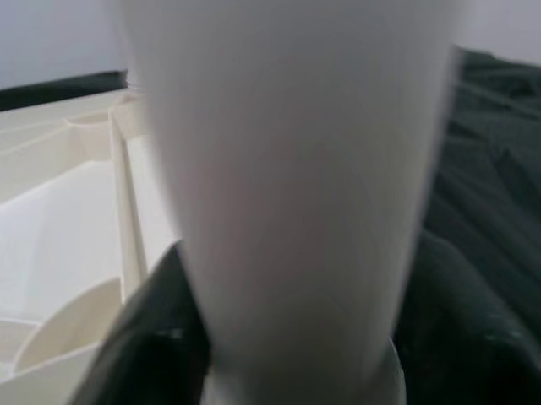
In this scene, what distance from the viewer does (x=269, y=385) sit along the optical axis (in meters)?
0.062

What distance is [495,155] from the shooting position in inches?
9.94

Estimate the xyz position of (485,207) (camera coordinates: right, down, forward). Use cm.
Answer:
(12.4, 0.5, 19.5)

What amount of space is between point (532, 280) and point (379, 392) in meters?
0.126

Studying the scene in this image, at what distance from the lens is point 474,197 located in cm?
20.3

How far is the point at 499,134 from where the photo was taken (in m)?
0.285

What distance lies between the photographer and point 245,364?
6.1 centimetres

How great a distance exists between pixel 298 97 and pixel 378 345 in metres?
0.044

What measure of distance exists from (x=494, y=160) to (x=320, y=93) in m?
0.248

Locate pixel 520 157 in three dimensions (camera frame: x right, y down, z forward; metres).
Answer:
(0.185, -0.031, 0.251)

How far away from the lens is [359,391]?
6.2cm

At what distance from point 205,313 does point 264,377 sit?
16mm

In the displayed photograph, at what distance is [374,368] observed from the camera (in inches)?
2.39

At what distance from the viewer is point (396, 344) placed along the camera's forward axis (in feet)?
0.208

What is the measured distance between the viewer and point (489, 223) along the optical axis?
0.599 feet

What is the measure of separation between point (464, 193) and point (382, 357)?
17.9cm

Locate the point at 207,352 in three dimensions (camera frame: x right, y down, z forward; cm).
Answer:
(-1.1, 2.8, 6.3)
